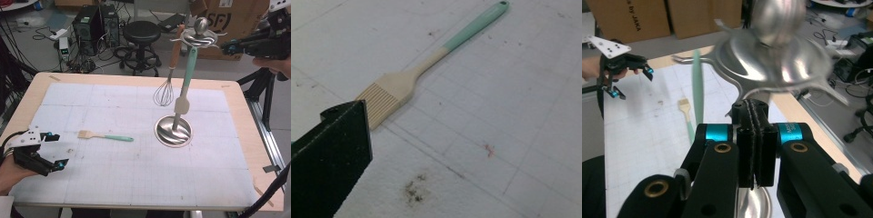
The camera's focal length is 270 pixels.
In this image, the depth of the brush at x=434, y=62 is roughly 0.238 meters.
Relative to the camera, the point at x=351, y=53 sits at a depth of 0.254 meters.
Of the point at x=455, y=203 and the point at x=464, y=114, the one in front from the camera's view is the point at x=455, y=203.
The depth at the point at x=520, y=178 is 0.171 meters.
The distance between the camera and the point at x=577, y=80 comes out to 0.217 meters.
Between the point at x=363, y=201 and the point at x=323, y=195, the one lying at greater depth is the point at x=363, y=201.
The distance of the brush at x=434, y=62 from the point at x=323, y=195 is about 0.179 meters.
